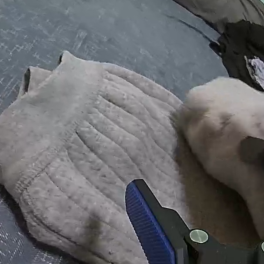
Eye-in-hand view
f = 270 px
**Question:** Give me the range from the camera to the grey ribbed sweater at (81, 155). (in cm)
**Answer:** 17.7 cm

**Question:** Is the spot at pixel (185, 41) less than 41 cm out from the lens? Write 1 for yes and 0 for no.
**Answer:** 0

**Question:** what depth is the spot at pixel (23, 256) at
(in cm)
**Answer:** 14.7 cm

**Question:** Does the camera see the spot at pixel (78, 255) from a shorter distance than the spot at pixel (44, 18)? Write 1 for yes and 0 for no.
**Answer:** 1

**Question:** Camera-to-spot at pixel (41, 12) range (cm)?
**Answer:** 33.5 cm

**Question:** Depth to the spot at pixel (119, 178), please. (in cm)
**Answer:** 19.7 cm

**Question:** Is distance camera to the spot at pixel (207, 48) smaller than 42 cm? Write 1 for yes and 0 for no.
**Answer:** 0

